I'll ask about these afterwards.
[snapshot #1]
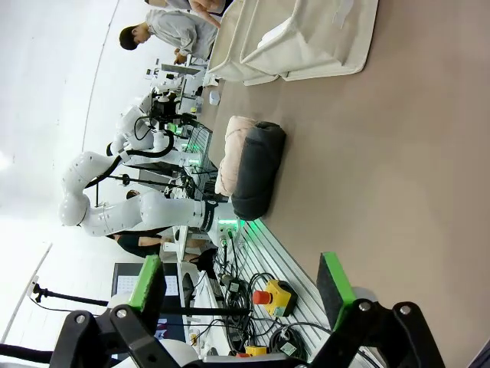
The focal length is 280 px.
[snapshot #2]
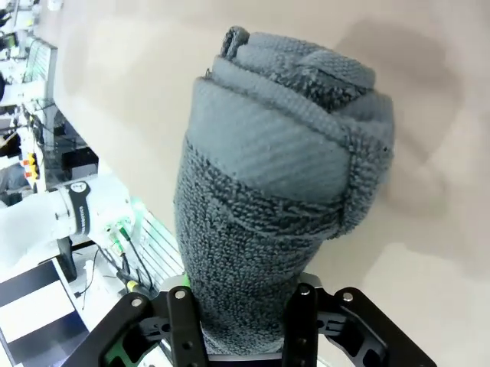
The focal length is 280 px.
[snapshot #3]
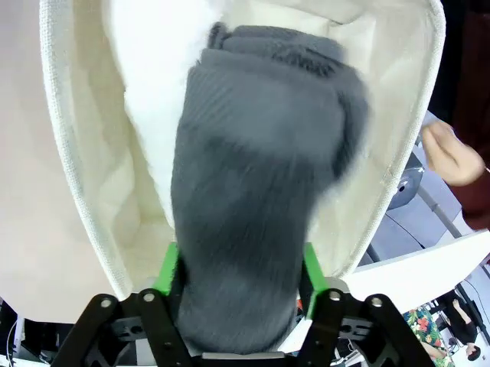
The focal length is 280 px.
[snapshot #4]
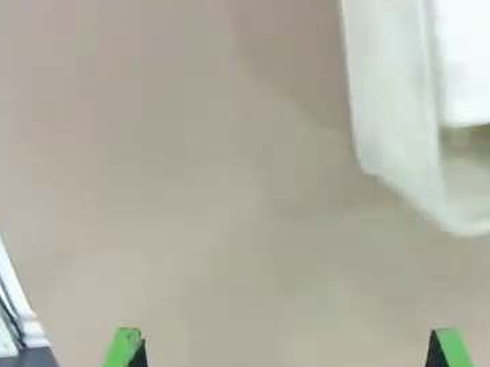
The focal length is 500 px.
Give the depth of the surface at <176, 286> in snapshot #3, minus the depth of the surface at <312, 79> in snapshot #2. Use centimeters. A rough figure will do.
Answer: 5
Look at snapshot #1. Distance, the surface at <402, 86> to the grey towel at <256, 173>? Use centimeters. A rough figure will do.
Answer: 33
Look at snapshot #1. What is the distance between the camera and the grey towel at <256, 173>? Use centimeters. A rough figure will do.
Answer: 55
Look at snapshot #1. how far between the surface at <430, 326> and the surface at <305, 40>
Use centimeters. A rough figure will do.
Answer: 37
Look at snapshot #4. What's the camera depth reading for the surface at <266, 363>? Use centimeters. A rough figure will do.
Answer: 47
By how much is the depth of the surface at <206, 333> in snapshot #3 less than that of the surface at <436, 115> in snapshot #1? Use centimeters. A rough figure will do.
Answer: 12
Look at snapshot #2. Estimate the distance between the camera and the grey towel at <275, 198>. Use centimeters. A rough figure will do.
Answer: 7
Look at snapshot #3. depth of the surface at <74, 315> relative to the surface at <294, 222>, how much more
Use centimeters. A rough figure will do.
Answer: 30
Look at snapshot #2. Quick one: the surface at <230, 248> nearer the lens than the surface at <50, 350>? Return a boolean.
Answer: true
